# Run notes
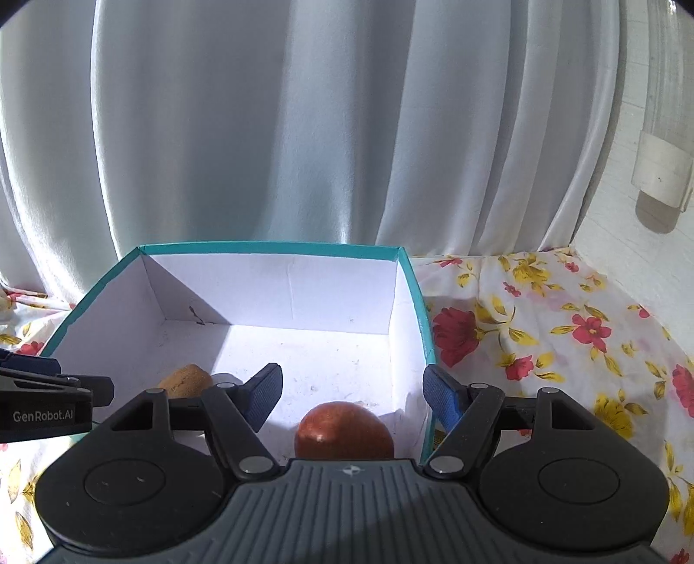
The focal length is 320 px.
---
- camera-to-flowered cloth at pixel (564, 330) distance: 35 centimeters
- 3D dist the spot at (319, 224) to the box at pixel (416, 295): 21 centimeters
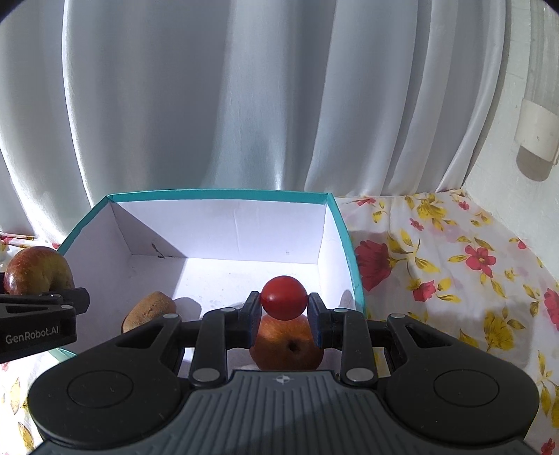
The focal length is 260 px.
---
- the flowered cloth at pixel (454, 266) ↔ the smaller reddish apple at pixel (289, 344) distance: 28 centimeters
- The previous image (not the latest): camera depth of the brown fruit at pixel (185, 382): 24 centimeters
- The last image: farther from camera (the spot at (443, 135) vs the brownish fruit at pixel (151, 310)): The spot at (443, 135)
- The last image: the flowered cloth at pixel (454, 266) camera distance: 33 centimeters
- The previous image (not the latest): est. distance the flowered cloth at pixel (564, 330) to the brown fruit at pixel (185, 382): 43 centimeters
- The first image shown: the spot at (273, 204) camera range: 37 centimeters
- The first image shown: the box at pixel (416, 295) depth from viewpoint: 23 centimeters
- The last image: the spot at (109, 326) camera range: 25 centimeters
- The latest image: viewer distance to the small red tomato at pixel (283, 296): 13 centimeters
